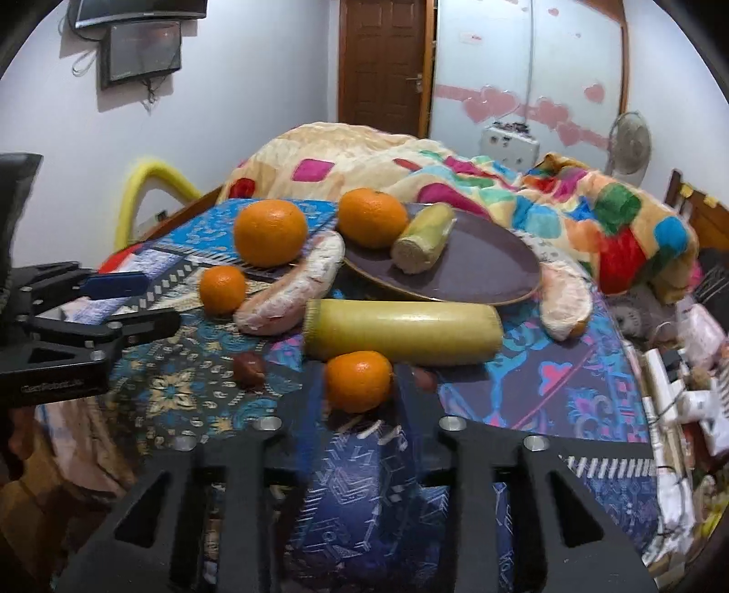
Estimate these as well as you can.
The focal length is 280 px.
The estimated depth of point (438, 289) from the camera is 20.2 cm.
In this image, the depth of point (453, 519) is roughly 4.5 cm.
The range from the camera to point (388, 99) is 210.3 cm.
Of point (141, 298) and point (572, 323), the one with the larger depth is point (141, 298).
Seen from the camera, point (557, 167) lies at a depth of 77.3 cm.
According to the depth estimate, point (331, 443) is 11.7 cm from the camera.
